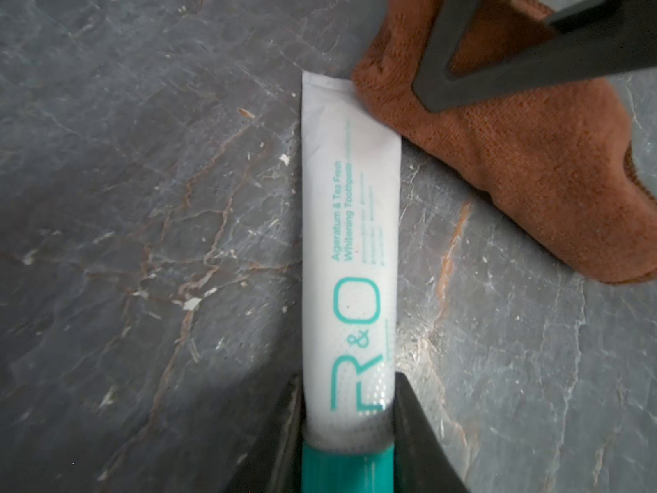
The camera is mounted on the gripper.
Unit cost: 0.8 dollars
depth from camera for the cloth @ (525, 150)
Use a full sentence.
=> The camera is separated from the cloth @ (525, 150) by 11.0cm.
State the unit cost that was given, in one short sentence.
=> The unit cost is 0.8 dollars.
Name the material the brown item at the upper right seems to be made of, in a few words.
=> Soft, fuzzy fabric
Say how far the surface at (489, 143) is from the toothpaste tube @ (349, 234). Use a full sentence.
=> The distance from the surface at (489, 143) to the toothpaste tube @ (349, 234) is 7.4cm.
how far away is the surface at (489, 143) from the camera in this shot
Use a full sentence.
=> Relative to the camera, the surface at (489, 143) sits at a depth of 11.2cm.
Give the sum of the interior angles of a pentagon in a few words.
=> 540 degrees
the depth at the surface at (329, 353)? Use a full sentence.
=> The surface at (329, 353) has a depth from the camera of 8.0cm.
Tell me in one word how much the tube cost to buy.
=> Unknown
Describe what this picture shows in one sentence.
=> A white tube with teal lettering lies between dark gripper fingers on a grey, veined surface, next to a brown fabric item and part of a dark, angular object.
